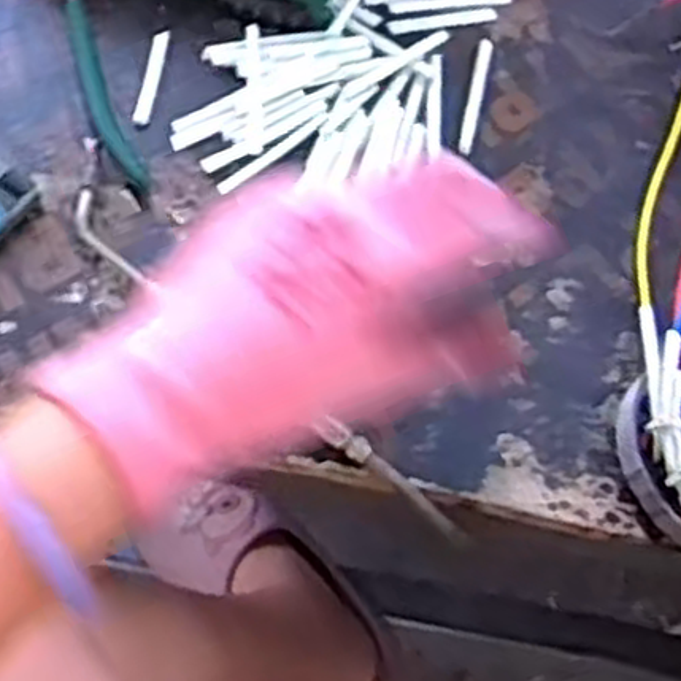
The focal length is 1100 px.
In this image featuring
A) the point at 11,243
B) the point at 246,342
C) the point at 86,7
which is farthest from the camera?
the point at 86,7

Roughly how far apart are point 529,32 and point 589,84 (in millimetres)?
40

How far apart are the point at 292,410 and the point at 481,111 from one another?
0.775ft

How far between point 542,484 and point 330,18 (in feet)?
0.763

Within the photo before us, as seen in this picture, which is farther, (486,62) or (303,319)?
(486,62)

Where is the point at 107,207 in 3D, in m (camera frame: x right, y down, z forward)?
(-0.102, -0.058, 0.472)

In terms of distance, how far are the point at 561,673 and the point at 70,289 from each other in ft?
2.198

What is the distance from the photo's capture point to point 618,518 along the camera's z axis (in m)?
0.461

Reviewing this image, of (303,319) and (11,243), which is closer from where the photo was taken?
(303,319)

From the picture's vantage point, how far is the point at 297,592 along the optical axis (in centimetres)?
71.3

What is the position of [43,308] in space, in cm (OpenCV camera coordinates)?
(-12.5, -1.3, 45.3)

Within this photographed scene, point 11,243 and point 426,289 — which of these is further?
point 11,243

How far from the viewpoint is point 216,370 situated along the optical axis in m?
0.329

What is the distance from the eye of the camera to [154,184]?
0.480 metres

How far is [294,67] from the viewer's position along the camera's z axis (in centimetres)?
49.7

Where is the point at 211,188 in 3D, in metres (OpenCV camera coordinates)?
(-0.058, -0.068, 0.485)

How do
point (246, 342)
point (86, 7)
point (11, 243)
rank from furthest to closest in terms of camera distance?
1. point (86, 7)
2. point (11, 243)
3. point (246, 342)

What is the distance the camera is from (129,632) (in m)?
0.506

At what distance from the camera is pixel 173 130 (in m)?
0.490

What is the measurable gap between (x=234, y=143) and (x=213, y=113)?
0.060ft

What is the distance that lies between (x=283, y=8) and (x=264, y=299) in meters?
0.223

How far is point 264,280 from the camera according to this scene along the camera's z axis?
338 millimetres

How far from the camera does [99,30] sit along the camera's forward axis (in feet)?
1.677
